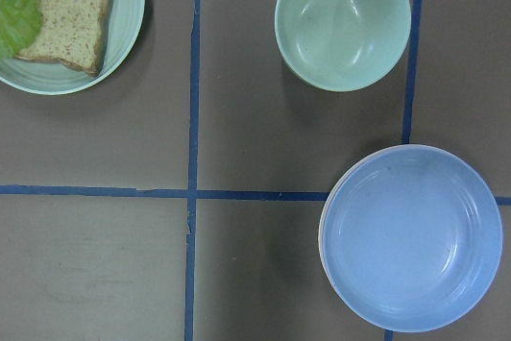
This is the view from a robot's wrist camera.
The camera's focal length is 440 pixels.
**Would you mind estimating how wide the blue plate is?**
approximately 20.0 cm

